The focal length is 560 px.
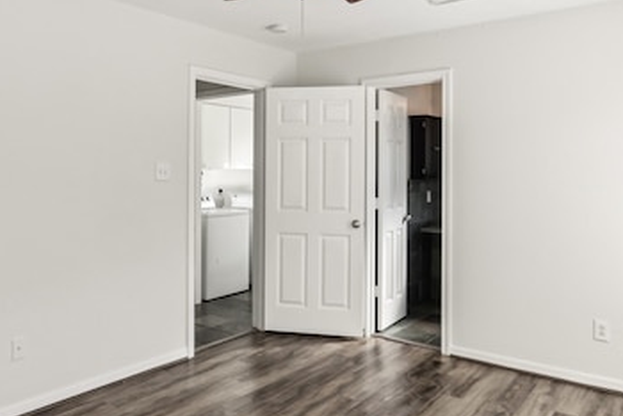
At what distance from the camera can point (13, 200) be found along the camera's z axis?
2.85 metres

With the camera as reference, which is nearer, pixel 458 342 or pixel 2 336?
pixel 2 336

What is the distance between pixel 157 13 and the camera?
11.6 ft

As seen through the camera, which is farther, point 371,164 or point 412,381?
point 371,164

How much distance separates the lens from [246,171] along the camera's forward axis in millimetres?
6444

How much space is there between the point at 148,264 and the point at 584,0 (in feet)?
10.4

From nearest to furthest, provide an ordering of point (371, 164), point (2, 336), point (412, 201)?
point (2, 336)
point (371, 164)
point (412, 201)

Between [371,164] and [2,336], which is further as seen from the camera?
[371,164]

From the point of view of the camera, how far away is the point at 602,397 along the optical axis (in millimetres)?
3528

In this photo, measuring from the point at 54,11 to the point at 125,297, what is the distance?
178 centimetres

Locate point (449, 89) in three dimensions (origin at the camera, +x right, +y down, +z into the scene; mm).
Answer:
(983, -863, 4071)

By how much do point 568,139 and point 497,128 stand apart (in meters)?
0.45

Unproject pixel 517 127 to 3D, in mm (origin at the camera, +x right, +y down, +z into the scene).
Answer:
(1364, -554, 3839)

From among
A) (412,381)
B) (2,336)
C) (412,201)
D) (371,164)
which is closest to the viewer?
(2,336)

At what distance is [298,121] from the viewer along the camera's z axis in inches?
174

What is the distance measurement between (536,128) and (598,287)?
1049mm

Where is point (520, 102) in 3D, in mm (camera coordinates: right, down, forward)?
(1382, -717, 3812)

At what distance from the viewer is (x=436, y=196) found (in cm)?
613

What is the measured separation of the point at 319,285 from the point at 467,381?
4.25 ft

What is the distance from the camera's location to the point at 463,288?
4125 millimetres

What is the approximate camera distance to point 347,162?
172 inches

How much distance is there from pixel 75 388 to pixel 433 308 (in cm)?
335

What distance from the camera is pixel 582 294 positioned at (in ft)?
12.1
